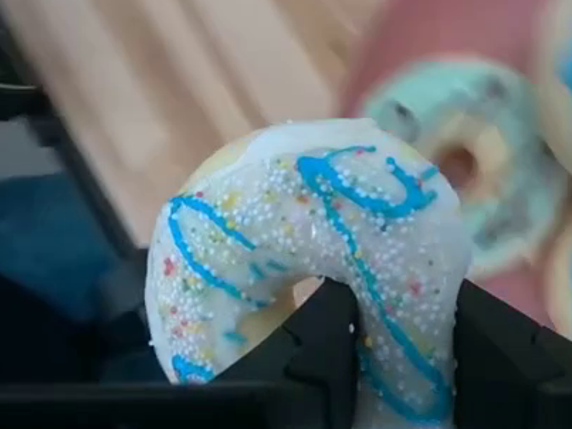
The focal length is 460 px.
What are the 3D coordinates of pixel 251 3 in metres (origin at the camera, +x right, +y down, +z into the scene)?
(-0.016, -0.103, 0.227)

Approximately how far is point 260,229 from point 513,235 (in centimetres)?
12.4

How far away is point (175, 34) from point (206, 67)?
0.087 feet

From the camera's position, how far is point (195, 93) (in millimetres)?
245

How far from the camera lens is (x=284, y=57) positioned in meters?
0.221

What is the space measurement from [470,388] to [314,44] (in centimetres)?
17.6

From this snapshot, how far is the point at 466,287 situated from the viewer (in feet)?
0.293

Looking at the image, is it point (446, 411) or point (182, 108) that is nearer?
point (446, 411)

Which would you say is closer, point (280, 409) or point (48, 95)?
point (280, 409)

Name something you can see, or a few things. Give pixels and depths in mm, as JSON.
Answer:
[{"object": "white-iced donut", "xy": [321, 239], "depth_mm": 85}]

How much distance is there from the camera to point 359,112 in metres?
0.207

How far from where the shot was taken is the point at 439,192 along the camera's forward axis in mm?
83

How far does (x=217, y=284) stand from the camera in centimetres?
9.7

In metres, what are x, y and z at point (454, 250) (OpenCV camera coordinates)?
(0.031, 0.007, 0.082)

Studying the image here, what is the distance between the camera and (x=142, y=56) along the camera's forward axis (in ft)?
0.848

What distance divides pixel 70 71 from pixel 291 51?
0.141 meters

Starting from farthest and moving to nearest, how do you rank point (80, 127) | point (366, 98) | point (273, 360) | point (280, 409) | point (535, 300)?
1. point (80, 127)
2. point (366, 98)
3. point (535, 300)
4. point (273, 360)
5. point (280, 409)

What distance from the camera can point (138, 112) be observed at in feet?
0.861
